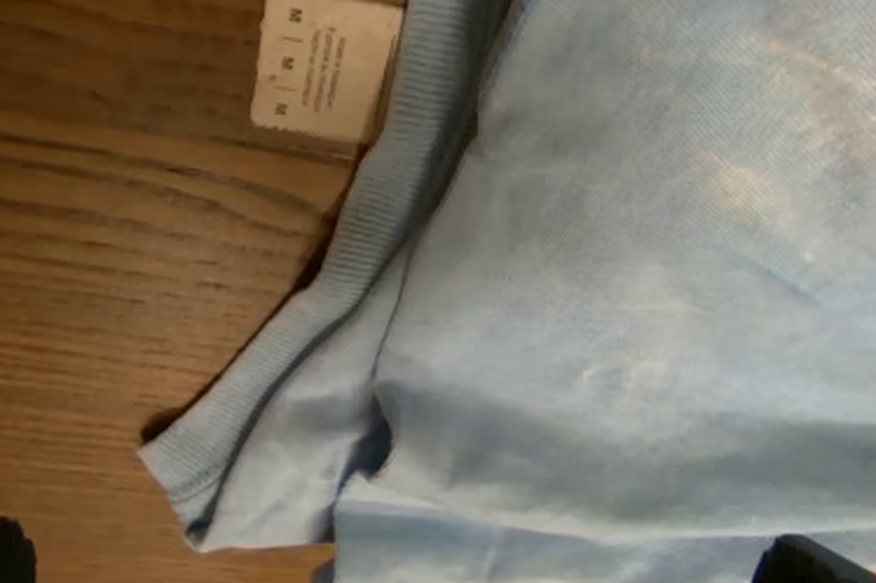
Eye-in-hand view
On screen, is the grey fabric garment at (753, 312) positioned down or up compared with the small white tag at (331, 33)?

Down.

Which sideways move, left or right, lines the gripper up with the grey fabric garment at (753, 312)?

Right.

For a robot that picked up the grey fabric garment at (753, 312), which way would it carry it to reach the small white tag at (331, 33), left or right in the frame?

Left.

Would the fingertips overshoot the grey fabric garment at (753, 312) if the gripper advanced 13 cm?

Yes.

If the gripper travels 4 cm the way it's pointing, do its fingertips stop short of the point level with the small white tag at (331, 33)?

Yes.

